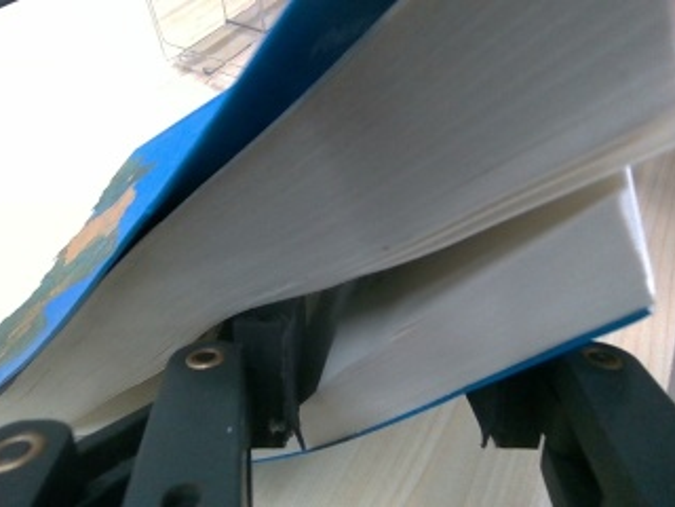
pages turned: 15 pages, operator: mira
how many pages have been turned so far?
15 pages have been turned so far.
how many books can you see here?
there's one book.
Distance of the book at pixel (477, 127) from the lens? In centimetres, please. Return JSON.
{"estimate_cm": 5.4}
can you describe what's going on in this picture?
a thick book with a blue cover is seen up close, with black gripper fingers at the bottom and one poking in between its pages. there's a pale wood-look surface underneath, and some thin wire framework shows in the background near the top.
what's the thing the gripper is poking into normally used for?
reading
